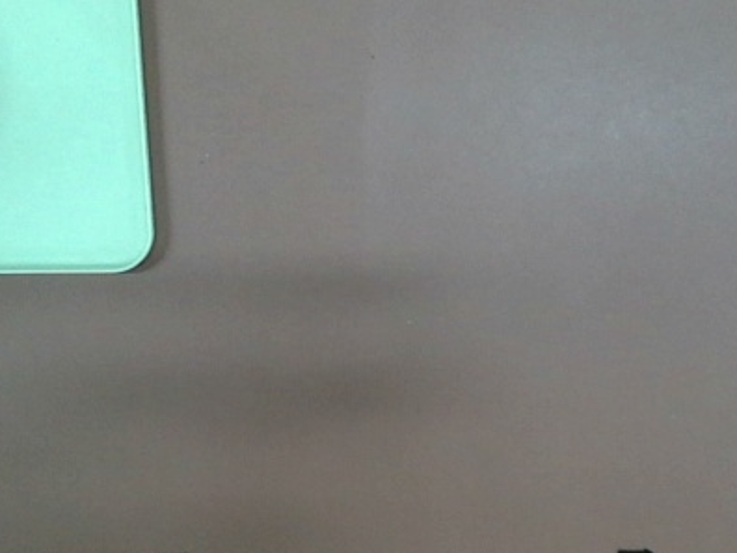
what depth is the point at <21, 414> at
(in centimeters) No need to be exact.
~65 cm.
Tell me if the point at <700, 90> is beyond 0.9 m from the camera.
No.
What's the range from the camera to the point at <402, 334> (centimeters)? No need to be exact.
~60 cm.
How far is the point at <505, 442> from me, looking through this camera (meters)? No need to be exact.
~0.60 m.
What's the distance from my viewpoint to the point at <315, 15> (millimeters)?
~577 mm.
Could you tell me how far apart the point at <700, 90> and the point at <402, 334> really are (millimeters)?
~306 mm.
